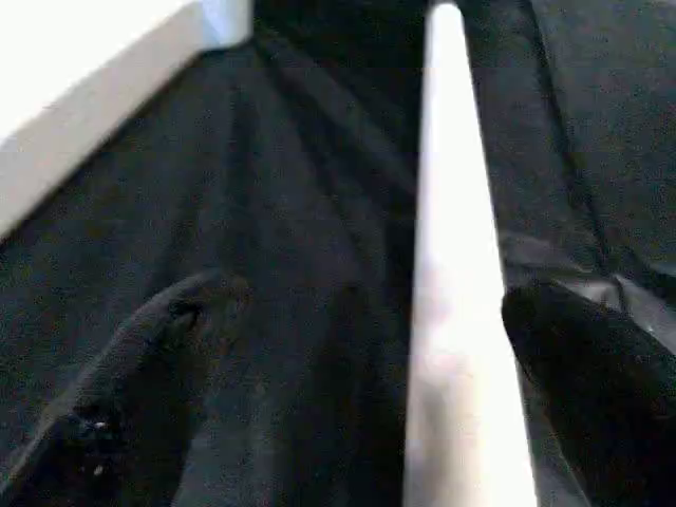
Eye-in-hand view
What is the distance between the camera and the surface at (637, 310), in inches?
6.7 in.

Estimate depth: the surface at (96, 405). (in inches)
2.2 in.

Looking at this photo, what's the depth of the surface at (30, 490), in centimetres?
4.9 cm.

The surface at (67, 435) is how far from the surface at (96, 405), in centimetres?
0.5 cm.

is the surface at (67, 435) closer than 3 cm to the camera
No.

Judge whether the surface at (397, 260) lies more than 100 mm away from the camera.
Yes.

